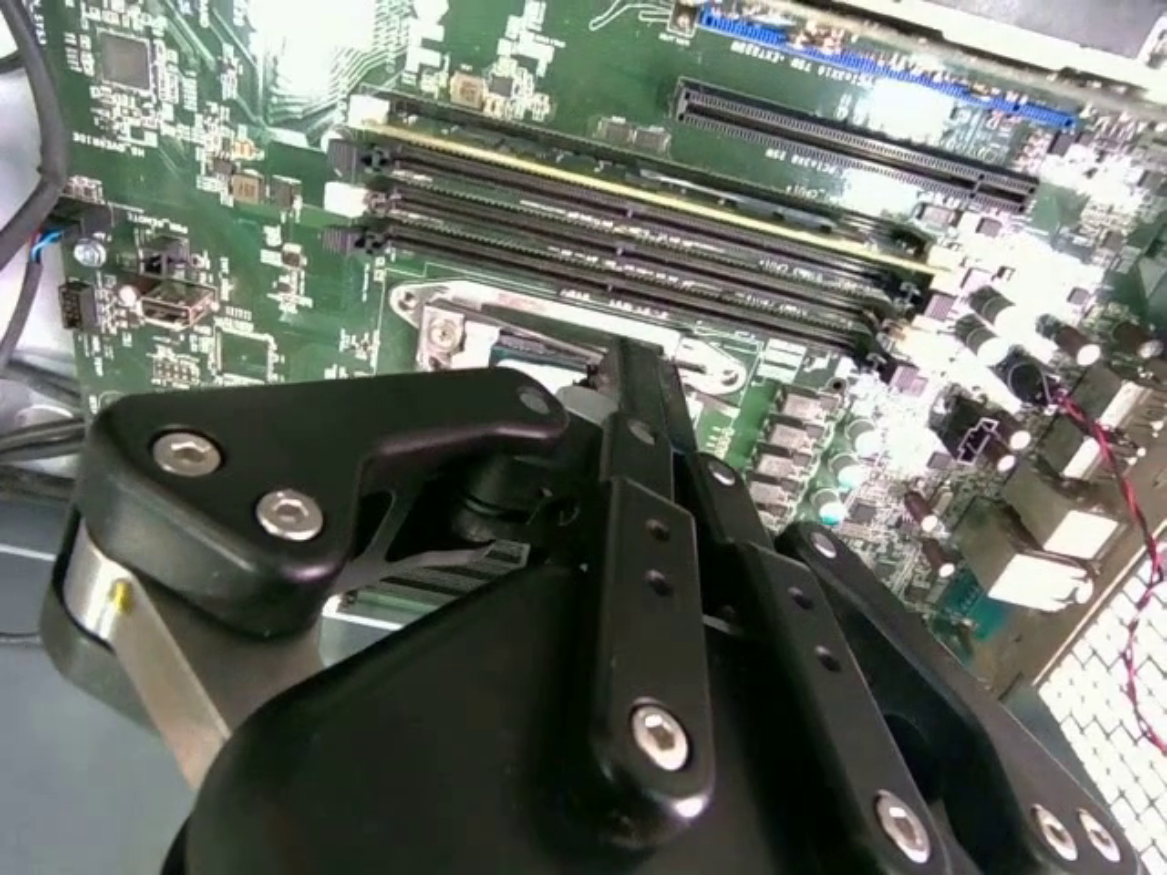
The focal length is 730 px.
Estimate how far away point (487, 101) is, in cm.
17.5
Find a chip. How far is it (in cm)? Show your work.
Location: (123, 55)
Opposite edges: (99, 61), (150, 61)
Size in pixels = 150 − 99 = 51 px
True size ≈ 1.3 cm
Depth = focal length × true size / size in pixels = 730 × 1.3 / 51 = 18.6 cm
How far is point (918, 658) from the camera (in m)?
0.103
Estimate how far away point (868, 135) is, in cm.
17.1
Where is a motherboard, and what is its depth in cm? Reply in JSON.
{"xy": [885, 237], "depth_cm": 18.6}
